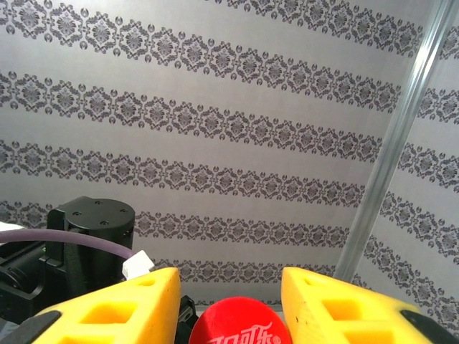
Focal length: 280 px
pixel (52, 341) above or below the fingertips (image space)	below
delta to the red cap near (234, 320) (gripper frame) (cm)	right 0.1, down 0.2, back 1.3
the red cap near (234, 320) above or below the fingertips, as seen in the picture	below
